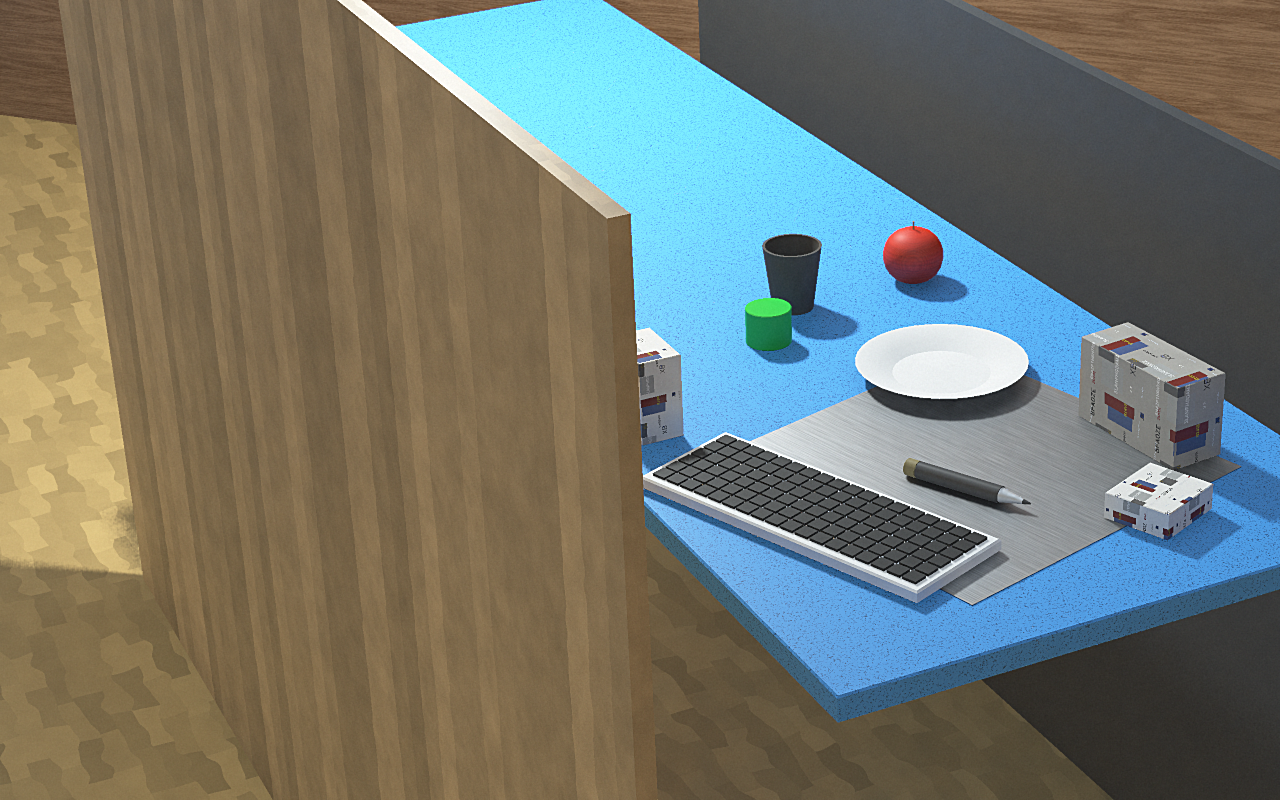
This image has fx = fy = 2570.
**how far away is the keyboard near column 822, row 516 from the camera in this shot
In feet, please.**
approx. 8.3 ft

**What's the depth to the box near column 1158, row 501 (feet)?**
approx. 8.2 ft

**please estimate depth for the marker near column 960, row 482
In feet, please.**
approx. 8.5 ft

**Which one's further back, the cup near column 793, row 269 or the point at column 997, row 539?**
the cup near column 793, row 269

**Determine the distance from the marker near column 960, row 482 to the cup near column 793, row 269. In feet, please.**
approx. 1.5 ft

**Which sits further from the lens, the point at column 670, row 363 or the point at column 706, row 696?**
the point at column 706, row 696

